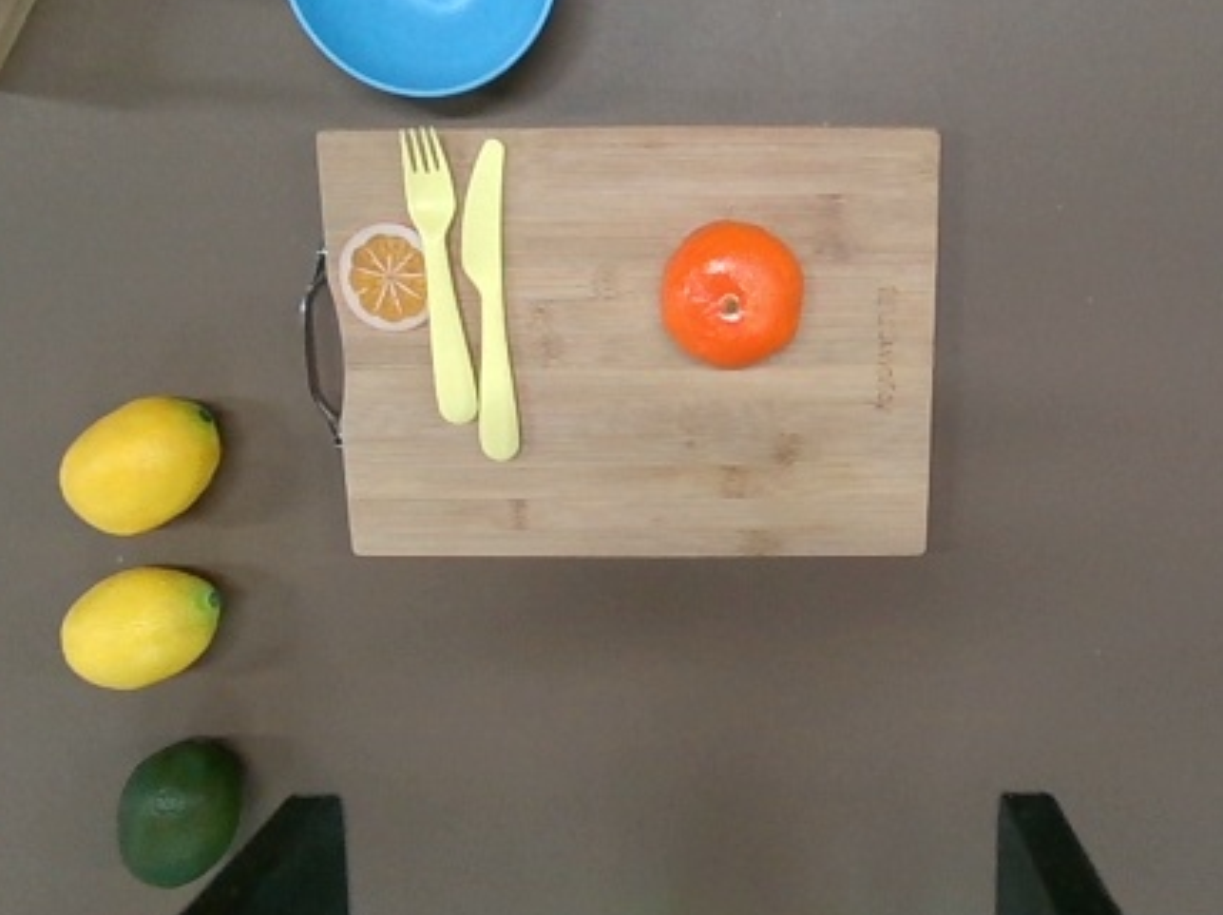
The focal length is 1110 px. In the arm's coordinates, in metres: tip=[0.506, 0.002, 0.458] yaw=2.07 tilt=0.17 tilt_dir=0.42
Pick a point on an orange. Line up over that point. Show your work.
Orange: at (731, 286)
Spot straight below the gripper: (734, 320)
Error right in the picture ≈ -0.001 m
Error up in the picture ≈ 0.017 m
Picture right, in the arm's axes = (cos(yaw), sin(yaw)) = (cos(2.07), sin(2.07)) = (-0.479, 0.878)
Picture up, in the arm's axes = (-sin(yaw), cos(yaw)) = (-0.878, -0.479)
Move = error right · picture right + error up · picture up = -0.001 · (-0.479, 0.878) + 0.017 · (-0.878, -0.479) = (-0.014, -0.009) m
Goal = tip + move = (0.506, 0.002) + (-0.014, -0.009) = (0.492, -0.007) m
Length of the move = √((-0.014)² + (-0.009)²) = 0.017 m
Lined up before the move (within 0.02 m)? 0.017 < 0.02, so yes
